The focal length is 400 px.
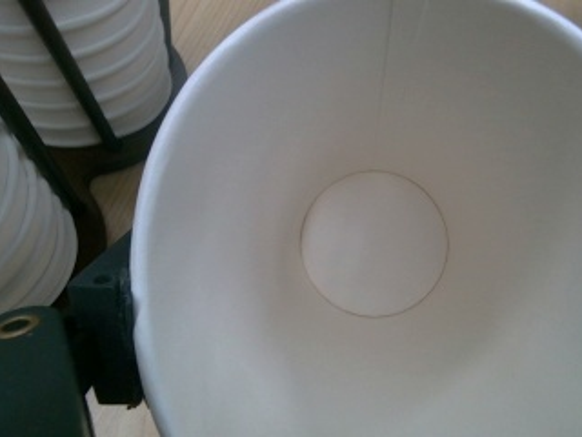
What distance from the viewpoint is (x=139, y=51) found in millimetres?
181

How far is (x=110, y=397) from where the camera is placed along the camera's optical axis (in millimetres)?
70

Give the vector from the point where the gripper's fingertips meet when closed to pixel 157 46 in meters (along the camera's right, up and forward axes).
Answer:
(-0.083, 0.085, 0.084)

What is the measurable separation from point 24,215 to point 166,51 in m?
0.116

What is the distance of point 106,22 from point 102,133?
0.183 ft

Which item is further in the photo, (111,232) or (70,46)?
(111,232)

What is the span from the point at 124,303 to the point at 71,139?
164 millimetres

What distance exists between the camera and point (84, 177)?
204mm

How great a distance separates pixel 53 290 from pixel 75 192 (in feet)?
0.159

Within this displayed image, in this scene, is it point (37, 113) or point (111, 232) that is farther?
point (111, 232)

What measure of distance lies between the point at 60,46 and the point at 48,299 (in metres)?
0.100

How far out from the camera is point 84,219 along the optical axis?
19.3cm

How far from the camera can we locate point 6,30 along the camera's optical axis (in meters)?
0.141

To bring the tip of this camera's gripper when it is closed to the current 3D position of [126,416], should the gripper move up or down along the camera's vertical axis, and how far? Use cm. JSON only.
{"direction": "down", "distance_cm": 8.3}

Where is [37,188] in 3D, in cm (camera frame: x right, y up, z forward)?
(-9.2, 1.1, 15.2)

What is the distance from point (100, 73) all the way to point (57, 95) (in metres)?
0.021

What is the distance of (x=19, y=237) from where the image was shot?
0.461 ft

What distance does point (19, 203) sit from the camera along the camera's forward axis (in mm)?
138

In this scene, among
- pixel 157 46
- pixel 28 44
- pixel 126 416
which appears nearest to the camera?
pixel 28 44

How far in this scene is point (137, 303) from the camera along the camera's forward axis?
0.224ft

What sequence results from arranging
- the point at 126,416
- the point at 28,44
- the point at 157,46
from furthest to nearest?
1. the point at 157,46
2. the point at 126,416
3. the point at 28,44

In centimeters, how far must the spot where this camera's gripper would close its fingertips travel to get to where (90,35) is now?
12.7

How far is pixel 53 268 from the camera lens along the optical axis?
16.7cm

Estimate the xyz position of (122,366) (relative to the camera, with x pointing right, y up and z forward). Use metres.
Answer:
(-0.028, -0.025, 0.068)

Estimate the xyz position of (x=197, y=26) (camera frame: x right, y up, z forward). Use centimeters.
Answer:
(-6.2, 12.8, 26.8)

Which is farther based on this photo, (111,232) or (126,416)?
(111,232)
